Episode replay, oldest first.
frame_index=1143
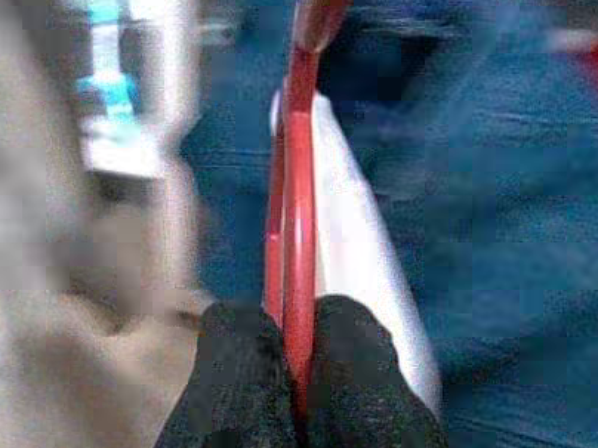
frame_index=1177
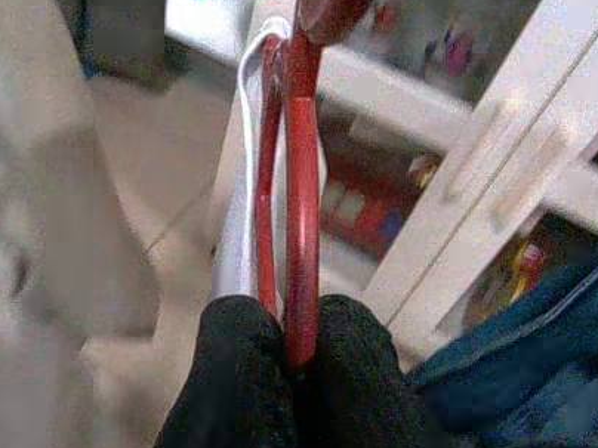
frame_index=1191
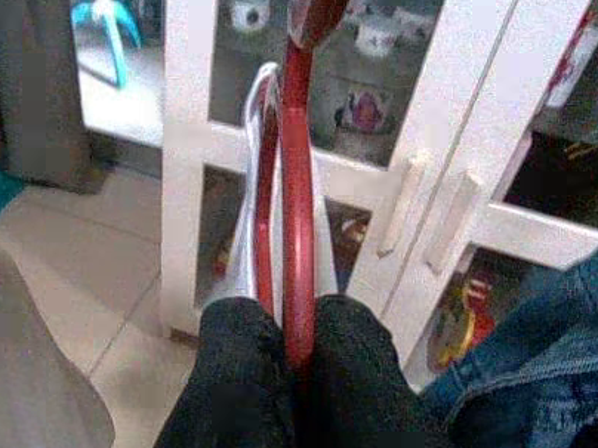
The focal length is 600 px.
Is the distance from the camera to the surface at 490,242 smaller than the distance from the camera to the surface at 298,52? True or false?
false

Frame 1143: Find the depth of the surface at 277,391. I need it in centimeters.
7.0 cm

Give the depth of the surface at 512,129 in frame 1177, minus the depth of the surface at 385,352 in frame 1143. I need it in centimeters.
61.2 cm

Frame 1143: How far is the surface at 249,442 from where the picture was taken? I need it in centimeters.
6.0 cm

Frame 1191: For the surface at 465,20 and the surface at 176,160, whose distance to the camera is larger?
the surface at 176,160

